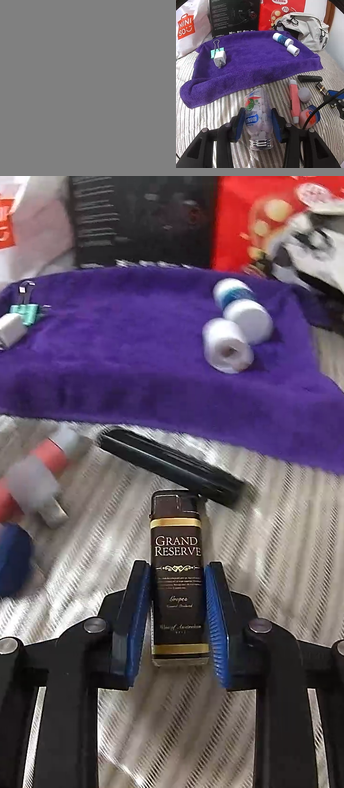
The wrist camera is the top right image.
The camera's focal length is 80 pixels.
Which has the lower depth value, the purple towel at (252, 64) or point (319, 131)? point (319, 131)
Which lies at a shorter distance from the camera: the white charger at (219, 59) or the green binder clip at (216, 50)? white charger
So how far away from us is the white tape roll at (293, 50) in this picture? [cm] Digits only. 20.6
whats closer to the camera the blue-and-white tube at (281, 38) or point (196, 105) point (196, 105)
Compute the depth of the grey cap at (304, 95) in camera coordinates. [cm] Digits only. 12.8
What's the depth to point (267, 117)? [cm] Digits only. 9.2
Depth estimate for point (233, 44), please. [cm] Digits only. 23.9
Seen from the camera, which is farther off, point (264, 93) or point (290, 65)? point (290, 65)
